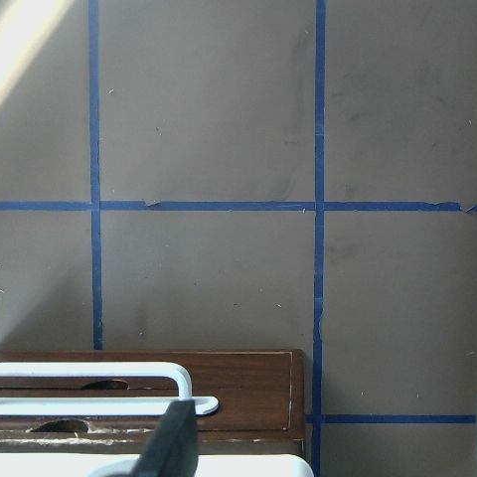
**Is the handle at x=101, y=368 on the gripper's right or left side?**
left

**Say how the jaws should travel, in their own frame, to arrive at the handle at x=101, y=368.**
left 6.4 inches, down 2.3 inches and forward 7.2 inches

